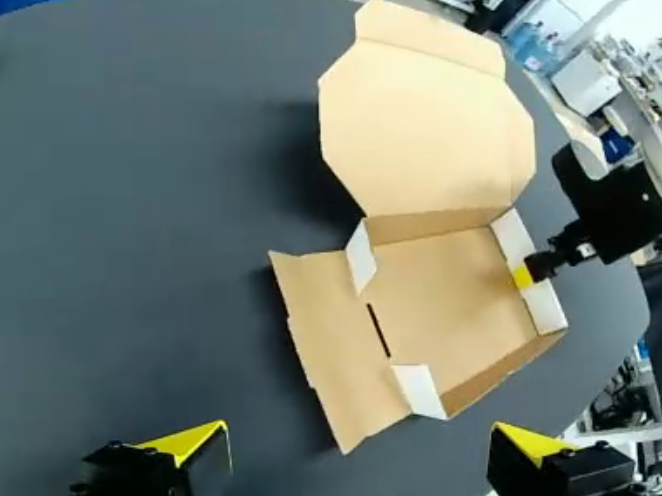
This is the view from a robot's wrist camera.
- Is the point at (502, 432) in excess of 20 centimetres from the lens? True or false?
- False
- Any idea how far the box near (425, 308) is from the point at (497, 60)? (Unit: centimeters) A rough figure will do.
- 26 centimetres
- Can you tell me whether the point at (246, 221) or the point at (481, 119) is closer to the camera?
- The point at (246, 221) is closer.
